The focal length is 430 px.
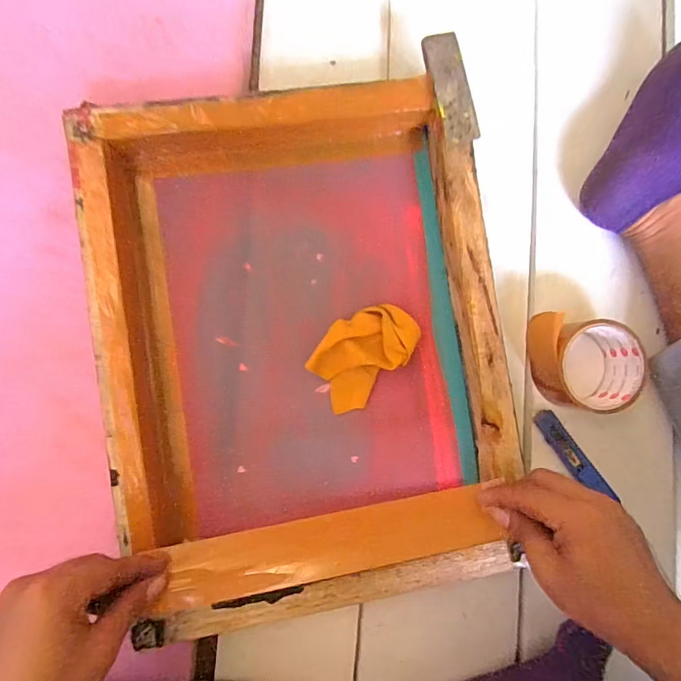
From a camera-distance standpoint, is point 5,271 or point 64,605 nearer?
point 64,605

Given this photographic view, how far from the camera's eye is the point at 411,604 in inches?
17.28

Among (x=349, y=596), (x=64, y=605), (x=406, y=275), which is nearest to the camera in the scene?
(x=64, y=605)

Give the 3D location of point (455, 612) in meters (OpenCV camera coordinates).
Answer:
(0.116, 0.275, 0.437)

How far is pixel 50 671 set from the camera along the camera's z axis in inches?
10.30

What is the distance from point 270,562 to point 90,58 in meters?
0.498

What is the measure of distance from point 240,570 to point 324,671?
5.75 inches

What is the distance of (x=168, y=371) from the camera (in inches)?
16.04

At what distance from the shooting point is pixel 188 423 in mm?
408

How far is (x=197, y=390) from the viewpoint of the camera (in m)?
0.411

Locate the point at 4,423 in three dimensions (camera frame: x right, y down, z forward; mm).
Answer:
(-309, 77, 398)

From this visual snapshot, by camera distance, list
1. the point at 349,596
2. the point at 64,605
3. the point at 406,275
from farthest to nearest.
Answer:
the point at 406,275 → the point at 349,596 → the point at 64,605

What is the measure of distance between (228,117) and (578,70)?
375 mm

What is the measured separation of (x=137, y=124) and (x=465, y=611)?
1.816ft

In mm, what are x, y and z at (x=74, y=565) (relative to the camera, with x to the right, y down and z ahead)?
(-175, 148, 285)

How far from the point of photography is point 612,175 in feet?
1.428

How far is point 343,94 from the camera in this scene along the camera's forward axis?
0.399 metres

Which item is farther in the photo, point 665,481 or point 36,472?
point 665,481

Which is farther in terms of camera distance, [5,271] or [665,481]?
[665,481]

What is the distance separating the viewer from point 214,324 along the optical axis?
0.415 metres

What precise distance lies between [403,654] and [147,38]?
657 mm

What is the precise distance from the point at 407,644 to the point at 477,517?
157 mm

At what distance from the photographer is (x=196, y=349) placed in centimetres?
41.2
